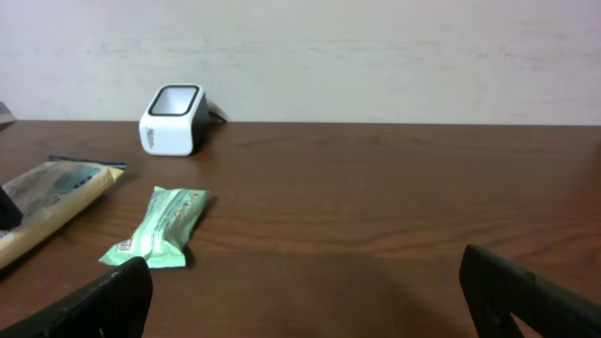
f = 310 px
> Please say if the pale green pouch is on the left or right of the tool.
left
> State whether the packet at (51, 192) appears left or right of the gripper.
left
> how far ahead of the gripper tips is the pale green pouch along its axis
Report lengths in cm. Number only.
15.8
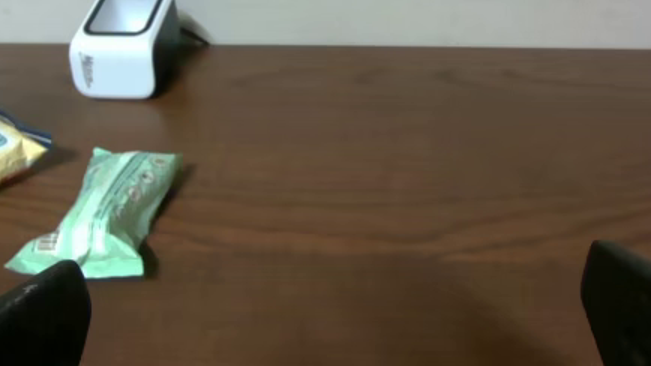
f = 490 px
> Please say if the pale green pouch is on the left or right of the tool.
left
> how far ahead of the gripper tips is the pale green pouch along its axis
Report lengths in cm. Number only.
15.8
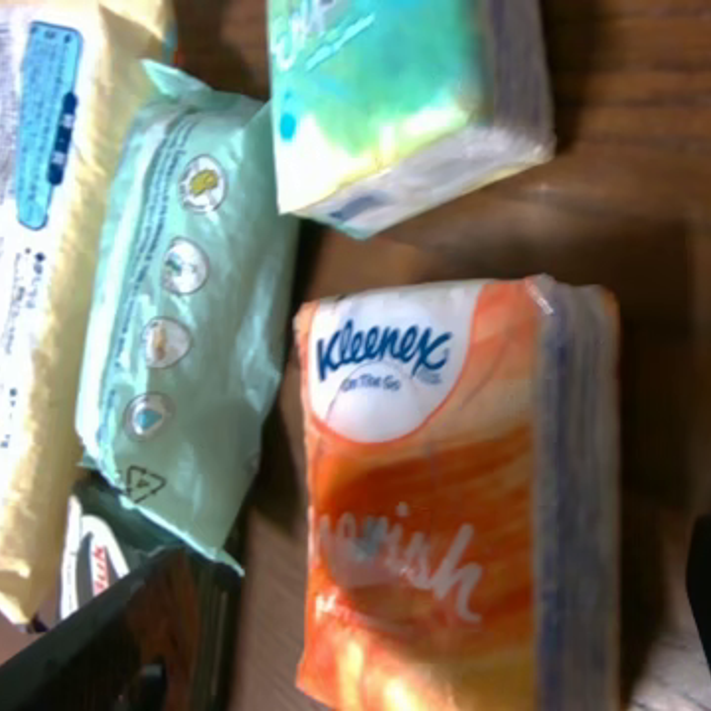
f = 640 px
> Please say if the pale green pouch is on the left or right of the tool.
left
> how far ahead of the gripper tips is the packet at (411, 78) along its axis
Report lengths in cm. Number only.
3.9
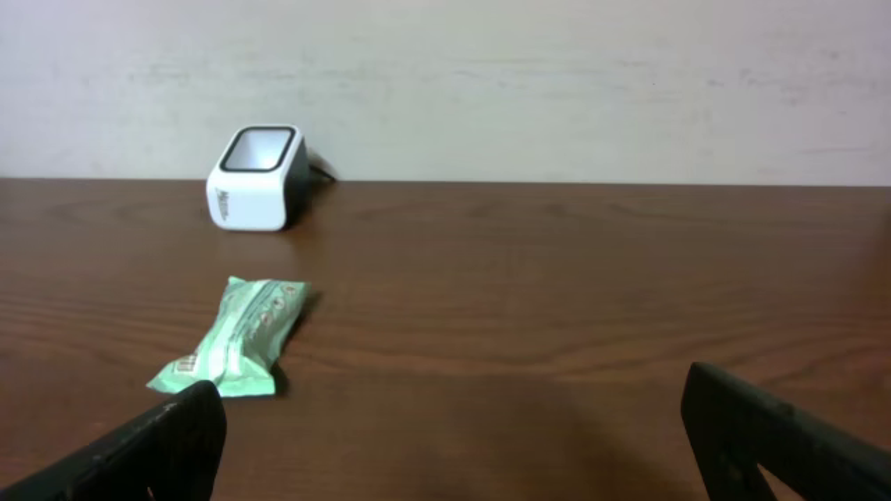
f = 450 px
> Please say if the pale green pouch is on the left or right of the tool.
left
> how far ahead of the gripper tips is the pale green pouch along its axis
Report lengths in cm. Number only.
15.8
